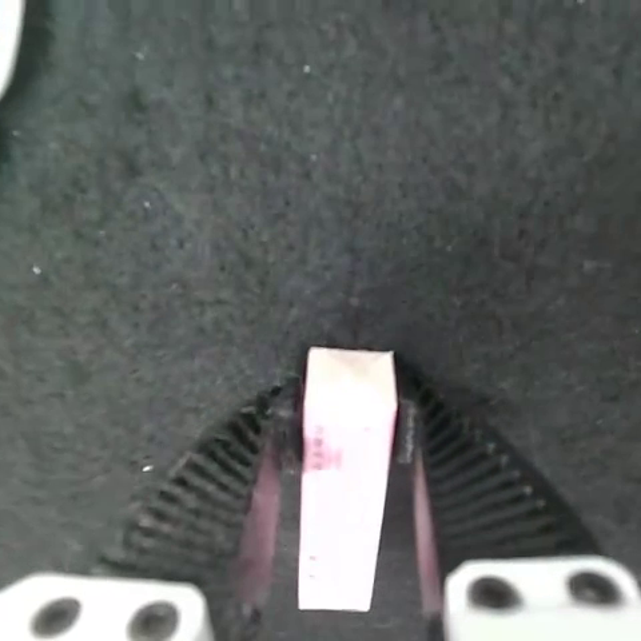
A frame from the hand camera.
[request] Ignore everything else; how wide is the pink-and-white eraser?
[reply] 0.017 m.
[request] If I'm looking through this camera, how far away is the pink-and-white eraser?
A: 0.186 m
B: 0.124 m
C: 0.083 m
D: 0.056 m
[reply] B
